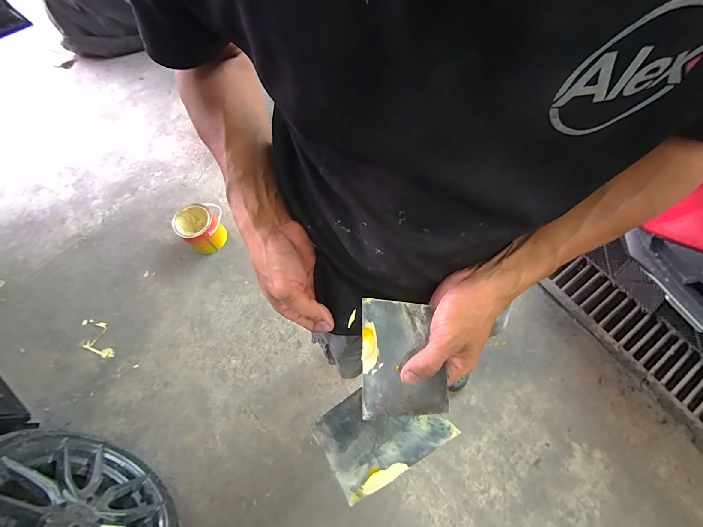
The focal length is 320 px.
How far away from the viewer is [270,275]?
0.320 metres

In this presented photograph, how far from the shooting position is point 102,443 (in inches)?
40.36

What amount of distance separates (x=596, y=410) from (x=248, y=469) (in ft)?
4.194

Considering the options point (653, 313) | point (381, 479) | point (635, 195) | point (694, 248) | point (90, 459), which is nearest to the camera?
point (635, 195)

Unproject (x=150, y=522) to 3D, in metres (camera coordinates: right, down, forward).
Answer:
(-0.599, 0.773, 0.955)

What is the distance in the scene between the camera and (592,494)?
106.7 centimetres

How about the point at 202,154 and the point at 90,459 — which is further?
the point at 202,154

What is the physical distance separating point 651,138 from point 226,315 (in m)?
1.352

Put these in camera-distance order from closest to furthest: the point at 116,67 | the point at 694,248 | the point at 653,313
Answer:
the point at 694,248 < the point at 653,313 < the point at 116,67

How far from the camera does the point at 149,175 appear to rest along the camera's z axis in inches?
63.09

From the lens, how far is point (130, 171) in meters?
1.601

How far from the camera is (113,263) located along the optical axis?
1396 mm

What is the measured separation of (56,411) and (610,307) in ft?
7.289

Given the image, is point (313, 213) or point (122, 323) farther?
point (122, 323)

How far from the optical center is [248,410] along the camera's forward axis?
1.182 meters

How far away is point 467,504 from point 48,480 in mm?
1217

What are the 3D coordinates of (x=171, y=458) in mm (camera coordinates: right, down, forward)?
(-641, 698, 1141)

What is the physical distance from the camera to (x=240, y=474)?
110.4cm

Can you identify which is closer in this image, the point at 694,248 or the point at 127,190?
the point at 694,248

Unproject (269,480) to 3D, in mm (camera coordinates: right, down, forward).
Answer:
(-284, 754, 1101)

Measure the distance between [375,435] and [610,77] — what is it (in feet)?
1.162

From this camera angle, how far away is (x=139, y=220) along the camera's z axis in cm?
149.8

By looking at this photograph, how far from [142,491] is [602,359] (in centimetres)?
170.5
